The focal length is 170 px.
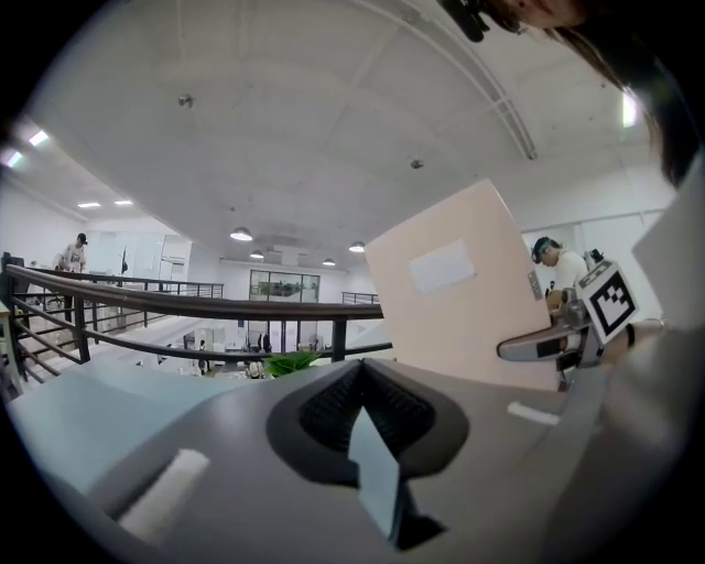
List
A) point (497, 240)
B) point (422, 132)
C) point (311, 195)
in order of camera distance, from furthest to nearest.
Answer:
point (311, 195), point (422, 132), point (497, 240)

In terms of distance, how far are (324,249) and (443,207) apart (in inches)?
262.32

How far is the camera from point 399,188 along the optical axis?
350.3cm

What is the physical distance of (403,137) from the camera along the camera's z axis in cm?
218.8

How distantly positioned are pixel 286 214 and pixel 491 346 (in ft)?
16.606

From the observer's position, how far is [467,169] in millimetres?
2595

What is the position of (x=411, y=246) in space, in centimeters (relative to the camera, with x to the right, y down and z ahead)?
(9.3, -5.3, 26.5)

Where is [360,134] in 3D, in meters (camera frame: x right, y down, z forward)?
(0.083, -2.368, 2.222)

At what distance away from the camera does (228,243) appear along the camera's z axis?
5206mm

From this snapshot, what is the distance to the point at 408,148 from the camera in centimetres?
240.5

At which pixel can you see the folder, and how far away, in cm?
(462, 292), 21.9 cm

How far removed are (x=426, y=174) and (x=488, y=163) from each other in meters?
1.291

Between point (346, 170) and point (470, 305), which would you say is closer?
point (470, 305)

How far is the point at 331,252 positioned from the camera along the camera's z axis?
265.18 inches

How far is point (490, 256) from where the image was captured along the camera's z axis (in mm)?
195

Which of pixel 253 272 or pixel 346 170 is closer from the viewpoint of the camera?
pixel 346 170

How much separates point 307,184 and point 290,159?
0.772 meters

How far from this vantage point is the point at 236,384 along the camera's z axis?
401 mm
